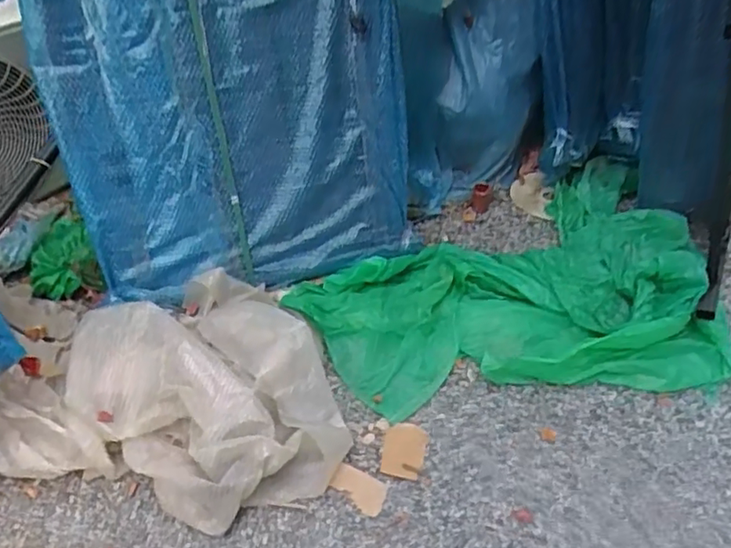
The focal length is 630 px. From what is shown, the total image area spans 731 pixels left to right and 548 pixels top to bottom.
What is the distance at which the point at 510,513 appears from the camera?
129.6 cm

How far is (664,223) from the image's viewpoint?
5.962ft

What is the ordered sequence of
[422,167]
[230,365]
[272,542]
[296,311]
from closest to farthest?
[272,542] < [230,365] < [296,311] < [422,167]

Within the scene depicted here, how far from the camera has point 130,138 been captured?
1.347 meters

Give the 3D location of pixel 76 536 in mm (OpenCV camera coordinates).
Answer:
(-550, 500, 1163)

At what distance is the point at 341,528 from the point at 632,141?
1.718m

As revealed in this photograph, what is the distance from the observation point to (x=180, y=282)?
1488 millimetres

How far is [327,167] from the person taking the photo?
157.4 cm

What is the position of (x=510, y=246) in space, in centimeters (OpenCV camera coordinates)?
(44.6, -8.6, 195.9)

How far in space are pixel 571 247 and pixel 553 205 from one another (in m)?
0.306

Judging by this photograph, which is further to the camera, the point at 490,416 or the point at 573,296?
the point at 573,296

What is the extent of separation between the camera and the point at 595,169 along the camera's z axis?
7.693 feet

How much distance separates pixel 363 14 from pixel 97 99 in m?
0.612

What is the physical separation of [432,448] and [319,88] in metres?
0.865

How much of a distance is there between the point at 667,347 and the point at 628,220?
16.40 inches

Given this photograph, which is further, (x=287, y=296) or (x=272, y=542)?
(x=287, y=296)

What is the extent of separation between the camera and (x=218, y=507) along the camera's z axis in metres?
1.178

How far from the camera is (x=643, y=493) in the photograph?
138.5cm

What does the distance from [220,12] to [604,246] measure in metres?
1.182

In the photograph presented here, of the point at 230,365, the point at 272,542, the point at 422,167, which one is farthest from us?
the point at 422,167

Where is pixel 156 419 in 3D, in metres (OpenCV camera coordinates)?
(-0.420, 0.292, 1.236)

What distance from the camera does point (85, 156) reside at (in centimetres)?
133.0

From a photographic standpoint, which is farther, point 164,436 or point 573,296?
point 573,296
